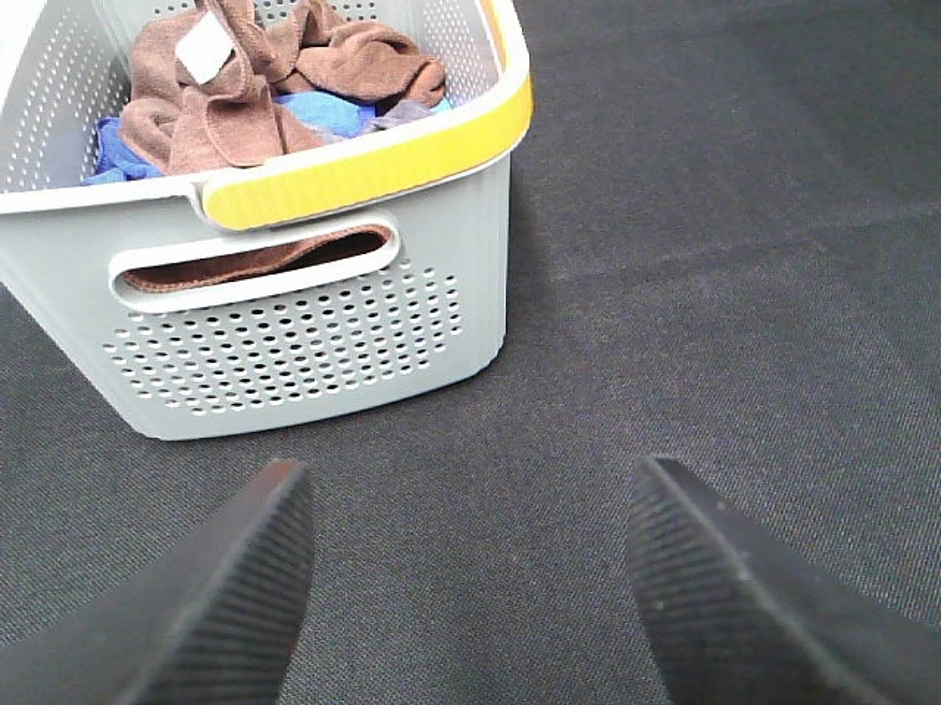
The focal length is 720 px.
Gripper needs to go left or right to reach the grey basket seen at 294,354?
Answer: Left.
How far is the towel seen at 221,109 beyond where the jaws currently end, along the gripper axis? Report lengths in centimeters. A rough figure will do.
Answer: Roughly 34cm.
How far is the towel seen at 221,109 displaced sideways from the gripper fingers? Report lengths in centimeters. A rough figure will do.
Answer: Left: 14cm.
